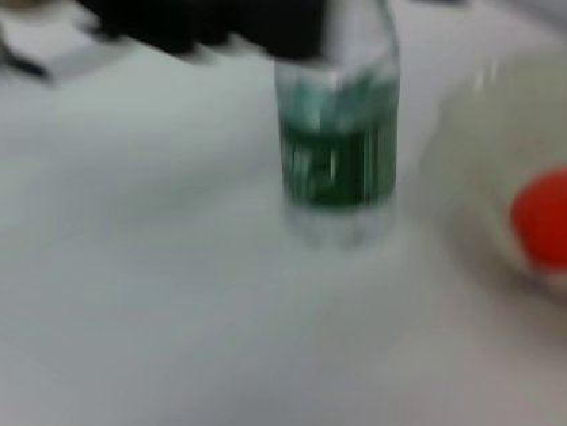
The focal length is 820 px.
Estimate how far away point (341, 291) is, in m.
0.414
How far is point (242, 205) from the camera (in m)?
0.483
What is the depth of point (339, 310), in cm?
40.3
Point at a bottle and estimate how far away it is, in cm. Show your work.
Location: (338, 101)
Edges: (280, 114), (396, 114)
Size in the image = 396 - 280 = 116 px
Physical size ≈ 5.6 cm
Distance from the camera = focal length × physical size / size in the image = 820 × 5.6 / 116 = 39.6 cm
